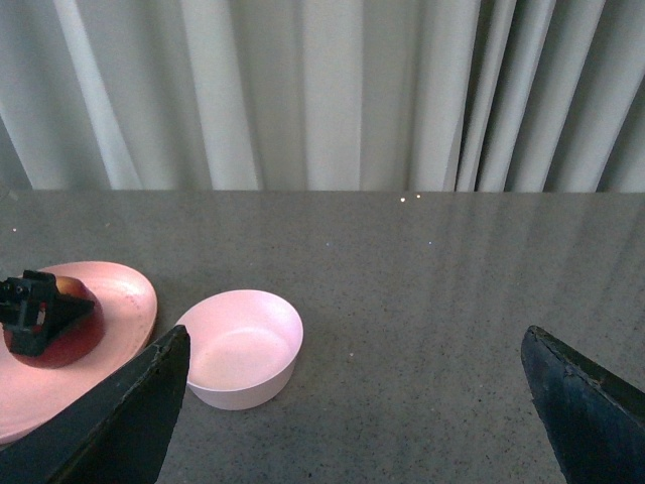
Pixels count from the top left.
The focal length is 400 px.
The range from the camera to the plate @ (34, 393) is 36.3 cm.
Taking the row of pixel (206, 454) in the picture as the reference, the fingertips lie above it.
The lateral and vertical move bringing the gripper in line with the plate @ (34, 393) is 27.2 cm to the left and 22.8 cm down.
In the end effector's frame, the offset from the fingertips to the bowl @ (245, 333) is 9.2 cm to the left, 22.6 cm down and 25.0 cm forward.
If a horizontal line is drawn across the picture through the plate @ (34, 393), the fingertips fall above it.
